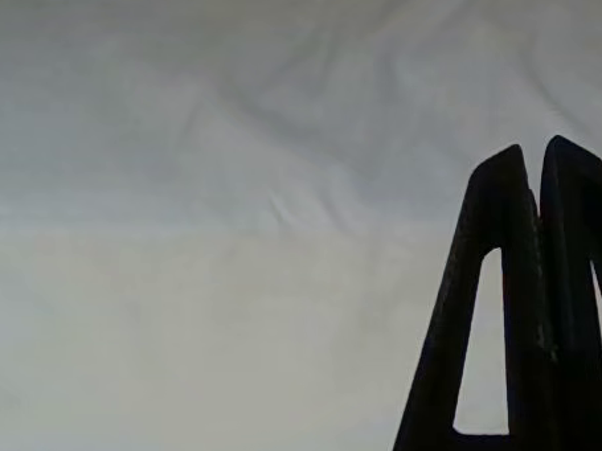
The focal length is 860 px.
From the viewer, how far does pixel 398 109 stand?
40.0 cm

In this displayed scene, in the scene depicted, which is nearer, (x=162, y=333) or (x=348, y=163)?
(x=348, y=163)

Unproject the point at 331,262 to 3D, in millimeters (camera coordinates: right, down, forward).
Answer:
(16, 17, 399)

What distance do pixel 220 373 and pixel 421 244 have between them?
0.135 m

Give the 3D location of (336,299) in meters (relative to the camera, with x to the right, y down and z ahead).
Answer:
(0.019, 0.035, 0.409)

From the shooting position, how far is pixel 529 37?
40.3cm

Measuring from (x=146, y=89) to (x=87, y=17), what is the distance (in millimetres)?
68

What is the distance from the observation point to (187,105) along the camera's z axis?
0.426 meters

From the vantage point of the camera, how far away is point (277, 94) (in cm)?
41.8

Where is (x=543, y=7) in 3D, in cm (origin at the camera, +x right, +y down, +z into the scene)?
(12.1, -10.9, 41.5)

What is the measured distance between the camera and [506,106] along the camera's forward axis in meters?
0.385

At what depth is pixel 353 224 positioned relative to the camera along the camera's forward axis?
15.30 inches

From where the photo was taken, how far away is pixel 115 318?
1.466 feet

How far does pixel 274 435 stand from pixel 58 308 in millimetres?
128

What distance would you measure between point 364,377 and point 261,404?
0.061m

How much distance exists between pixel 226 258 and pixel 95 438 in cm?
16.0

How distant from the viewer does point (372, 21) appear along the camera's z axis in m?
0.436

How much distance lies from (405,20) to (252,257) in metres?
0.140

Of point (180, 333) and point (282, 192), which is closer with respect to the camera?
point (282, 192)

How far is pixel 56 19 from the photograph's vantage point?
0.481 metres

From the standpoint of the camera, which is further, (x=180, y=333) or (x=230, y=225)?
(x=180, y=333)
